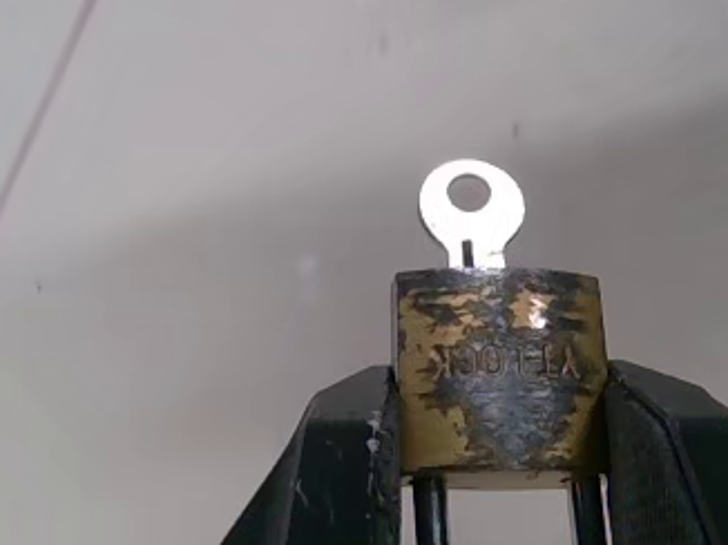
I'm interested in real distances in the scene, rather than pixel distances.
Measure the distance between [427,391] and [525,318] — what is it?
0.044ft

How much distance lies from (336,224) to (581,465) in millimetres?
111

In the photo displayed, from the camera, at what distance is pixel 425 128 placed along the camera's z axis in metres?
0.20

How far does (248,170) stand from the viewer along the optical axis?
8.34 inches

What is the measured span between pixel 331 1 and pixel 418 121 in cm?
5.8

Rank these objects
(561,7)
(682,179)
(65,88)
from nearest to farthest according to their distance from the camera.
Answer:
(682,179)
(561,7)
(65,88)

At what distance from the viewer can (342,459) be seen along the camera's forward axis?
74 mm

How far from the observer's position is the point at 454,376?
0.309 ft

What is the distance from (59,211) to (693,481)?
0.20 metres

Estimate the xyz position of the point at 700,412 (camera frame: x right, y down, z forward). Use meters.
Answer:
(0.030, 0.012, 0.076)

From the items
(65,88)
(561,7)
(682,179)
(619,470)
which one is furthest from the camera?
(65,88)

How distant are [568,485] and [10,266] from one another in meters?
0.17

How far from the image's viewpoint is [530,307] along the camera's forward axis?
0.312ft

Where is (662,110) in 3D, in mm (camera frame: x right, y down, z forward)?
(61, -33, 178)

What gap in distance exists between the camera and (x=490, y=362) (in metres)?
0.09

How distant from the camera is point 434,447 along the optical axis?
9.2 centimetres

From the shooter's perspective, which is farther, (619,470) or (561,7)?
(561,7)

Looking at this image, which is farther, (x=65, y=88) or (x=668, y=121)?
(x=65, y=88)

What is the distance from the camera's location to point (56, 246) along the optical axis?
22.2 centimetres

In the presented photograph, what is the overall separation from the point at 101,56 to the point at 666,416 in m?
0.23

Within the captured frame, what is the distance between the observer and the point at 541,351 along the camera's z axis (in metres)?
0.09

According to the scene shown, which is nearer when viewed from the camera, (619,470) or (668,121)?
(619,470)

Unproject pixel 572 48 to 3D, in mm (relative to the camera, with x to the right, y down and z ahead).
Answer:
(47, -50, 197)
